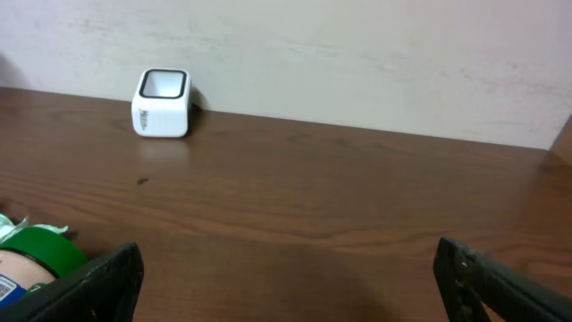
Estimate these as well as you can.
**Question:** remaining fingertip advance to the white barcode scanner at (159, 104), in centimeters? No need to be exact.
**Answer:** For the fingertips to be even with the white barcode scanner at (159, 104), the arm must advance 39 cm.

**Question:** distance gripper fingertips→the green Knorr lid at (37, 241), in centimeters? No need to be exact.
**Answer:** The green Knorr lid at (37, 241) sits 22 cm from the gripper's fingertips.

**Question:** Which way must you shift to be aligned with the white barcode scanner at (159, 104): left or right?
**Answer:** To bring the tool in line with the white barcode scanner at (159, 104), nudge it left.

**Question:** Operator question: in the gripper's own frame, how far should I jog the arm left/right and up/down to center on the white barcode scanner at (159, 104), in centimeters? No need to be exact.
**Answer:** To line the gripper up with the white barcode scanner at (159, 104) in its own frame, it should move 20 cm to the left and 4 cm down.

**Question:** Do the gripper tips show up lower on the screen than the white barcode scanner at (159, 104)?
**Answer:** Yes.

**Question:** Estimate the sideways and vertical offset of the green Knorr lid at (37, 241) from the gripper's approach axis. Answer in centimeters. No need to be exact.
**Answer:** In the gripper's own frame, pointing the fingers straight at the green Knorr lid at (37, 241) calls for a shift of 18 cm to the left and 7 cm down.

